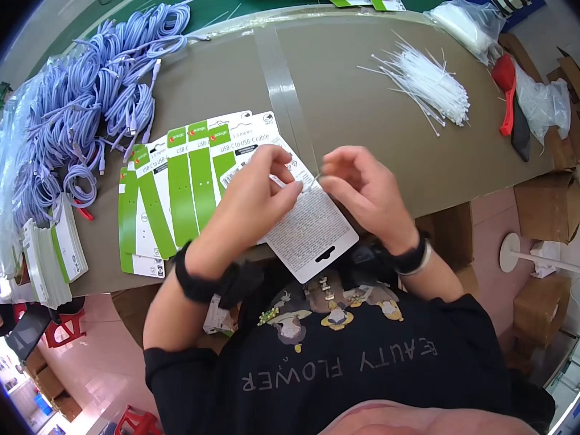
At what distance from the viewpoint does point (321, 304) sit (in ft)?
0.87

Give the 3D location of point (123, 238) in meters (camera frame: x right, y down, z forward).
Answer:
(-0.285, 0.034, 0.299)

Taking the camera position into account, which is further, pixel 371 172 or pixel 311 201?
pixel 311 201

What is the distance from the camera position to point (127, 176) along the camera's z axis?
0.29 meters

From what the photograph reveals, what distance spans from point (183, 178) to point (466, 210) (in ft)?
3.25

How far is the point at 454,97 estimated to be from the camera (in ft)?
0.90

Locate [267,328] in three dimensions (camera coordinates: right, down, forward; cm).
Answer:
(-2.9, 13.5, 24.5)

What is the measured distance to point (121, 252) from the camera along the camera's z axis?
0.30 m

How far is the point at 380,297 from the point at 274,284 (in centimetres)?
17.8

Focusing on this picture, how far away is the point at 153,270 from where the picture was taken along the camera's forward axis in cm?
30.2

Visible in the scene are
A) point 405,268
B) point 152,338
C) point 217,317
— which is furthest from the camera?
point 217,317

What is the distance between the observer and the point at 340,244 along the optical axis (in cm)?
28.8

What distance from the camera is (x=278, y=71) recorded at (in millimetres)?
294

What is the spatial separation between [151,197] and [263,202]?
20.8 centimetres

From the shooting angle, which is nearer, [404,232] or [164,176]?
[404,232]

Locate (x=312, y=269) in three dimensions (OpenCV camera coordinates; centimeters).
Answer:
(3.0, 6.8, 28.8)

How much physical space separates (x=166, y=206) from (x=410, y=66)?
46.7 cm

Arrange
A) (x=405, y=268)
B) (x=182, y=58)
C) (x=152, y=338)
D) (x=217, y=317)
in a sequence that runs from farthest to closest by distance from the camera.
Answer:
1. (x=217, y=317)
2. (x=182, y=58)
3. (x=405, y=268)
4. (x=152, y=338)

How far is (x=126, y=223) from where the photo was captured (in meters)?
0.30

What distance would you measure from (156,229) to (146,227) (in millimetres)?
23

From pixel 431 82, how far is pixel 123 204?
0.57 meters

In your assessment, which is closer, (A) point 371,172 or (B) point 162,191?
(A) point 371,172

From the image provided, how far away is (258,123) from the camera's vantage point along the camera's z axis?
0.973 feet
